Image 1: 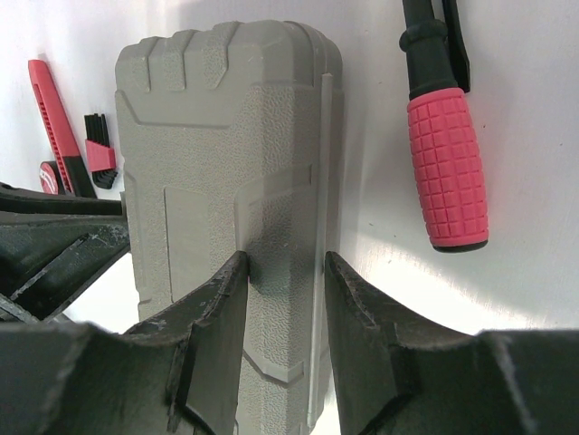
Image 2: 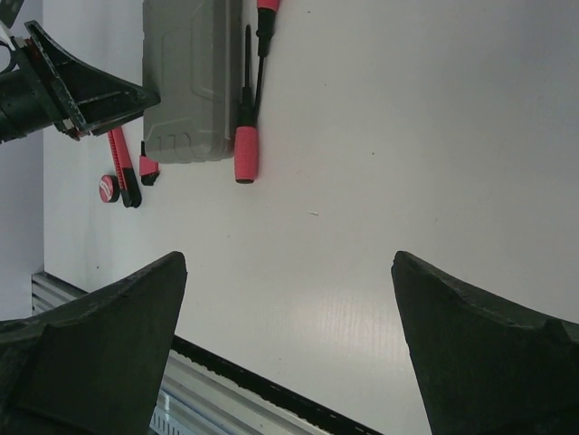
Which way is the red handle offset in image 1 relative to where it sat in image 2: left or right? right
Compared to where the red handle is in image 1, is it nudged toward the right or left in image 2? left
